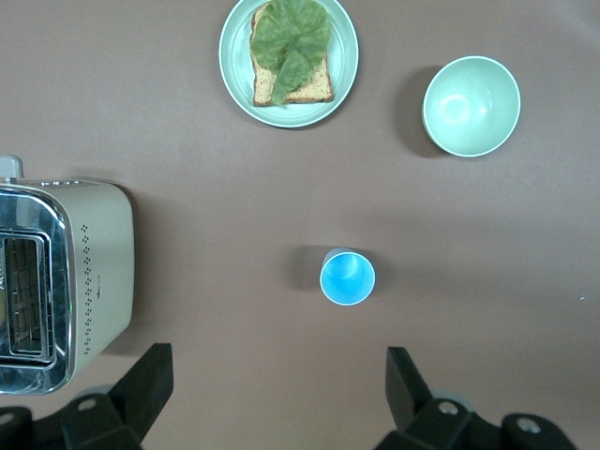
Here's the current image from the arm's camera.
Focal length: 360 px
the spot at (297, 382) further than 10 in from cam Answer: Yes.
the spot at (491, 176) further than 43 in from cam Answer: No.
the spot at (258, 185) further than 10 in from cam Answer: Yes.
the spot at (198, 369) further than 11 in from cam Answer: Yes.
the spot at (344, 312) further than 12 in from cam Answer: Yes.
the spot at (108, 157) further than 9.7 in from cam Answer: Yes.
